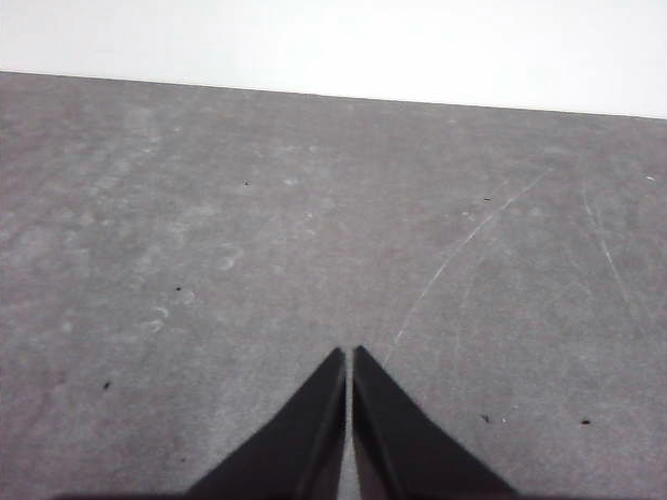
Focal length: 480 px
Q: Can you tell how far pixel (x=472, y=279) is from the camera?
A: 35.1 centimeters.
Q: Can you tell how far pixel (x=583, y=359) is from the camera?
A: 29.0 centimeters.
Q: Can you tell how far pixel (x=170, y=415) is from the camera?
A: 24.4 centimeters.
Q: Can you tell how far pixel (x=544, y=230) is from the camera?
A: 41.4 centimeters.
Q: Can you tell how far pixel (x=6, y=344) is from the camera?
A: 27.5 centimeters.
